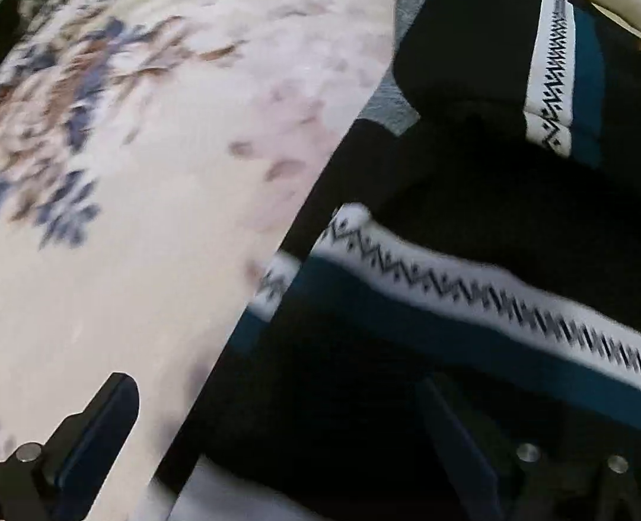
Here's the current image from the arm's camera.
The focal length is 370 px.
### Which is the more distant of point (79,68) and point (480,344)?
Point (79,68).

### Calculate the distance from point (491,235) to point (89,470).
17cm.

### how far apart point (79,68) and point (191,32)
14cm.

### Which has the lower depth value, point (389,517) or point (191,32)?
Point (389,517).

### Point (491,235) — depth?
15cm.

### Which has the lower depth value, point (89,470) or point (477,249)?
Point (89,470).

